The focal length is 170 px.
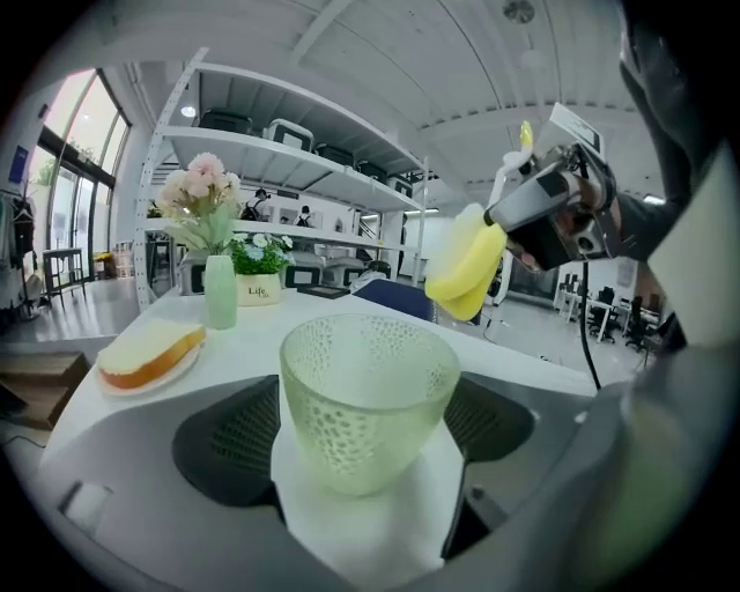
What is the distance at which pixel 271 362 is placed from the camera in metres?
0.197

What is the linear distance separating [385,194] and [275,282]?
1.216 metres

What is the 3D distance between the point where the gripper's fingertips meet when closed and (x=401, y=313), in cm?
35.4

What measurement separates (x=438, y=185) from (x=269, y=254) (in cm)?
485.1

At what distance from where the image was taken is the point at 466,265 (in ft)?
0.378

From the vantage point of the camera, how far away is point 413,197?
162.1 cm

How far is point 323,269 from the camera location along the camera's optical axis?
121.7 centimetres

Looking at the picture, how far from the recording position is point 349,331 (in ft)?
0.338

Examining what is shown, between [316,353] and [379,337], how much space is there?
0.039 m

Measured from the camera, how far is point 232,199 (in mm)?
258

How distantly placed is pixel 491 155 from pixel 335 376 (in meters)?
3.792

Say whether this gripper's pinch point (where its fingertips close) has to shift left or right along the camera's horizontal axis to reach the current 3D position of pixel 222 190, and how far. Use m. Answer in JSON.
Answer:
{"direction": "left", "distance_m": 0.268}

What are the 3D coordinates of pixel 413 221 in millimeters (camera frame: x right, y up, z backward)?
(1192, 1844, -4179)

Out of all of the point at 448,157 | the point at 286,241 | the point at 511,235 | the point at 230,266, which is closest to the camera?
the point at 511,235

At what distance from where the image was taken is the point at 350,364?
10.6cm

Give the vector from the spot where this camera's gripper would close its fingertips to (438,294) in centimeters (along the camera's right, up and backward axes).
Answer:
(4.6, 5.3, -1.5)

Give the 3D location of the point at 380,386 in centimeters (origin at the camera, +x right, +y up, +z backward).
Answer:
(1.0, -6.2, -10.7)

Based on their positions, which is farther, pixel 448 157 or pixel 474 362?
pixel 448 157

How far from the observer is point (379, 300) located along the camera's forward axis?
0.590 meters

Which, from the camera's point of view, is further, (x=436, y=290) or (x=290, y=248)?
(x=290, y=248)

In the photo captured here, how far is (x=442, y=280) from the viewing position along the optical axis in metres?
0.124

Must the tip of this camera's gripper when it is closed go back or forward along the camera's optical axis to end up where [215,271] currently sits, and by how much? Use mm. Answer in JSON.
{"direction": "forward", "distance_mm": 123}

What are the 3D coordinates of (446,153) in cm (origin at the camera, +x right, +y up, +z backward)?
(142.6, 249.8, -243.6)

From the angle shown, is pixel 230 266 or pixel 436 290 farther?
pixel 230 266

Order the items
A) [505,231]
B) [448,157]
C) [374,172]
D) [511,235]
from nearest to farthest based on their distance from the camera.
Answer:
[505,231]
[511,235]
[374,172]
[448,157]

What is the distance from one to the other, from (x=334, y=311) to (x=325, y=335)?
1.080 ft

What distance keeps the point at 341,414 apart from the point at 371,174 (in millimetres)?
1493
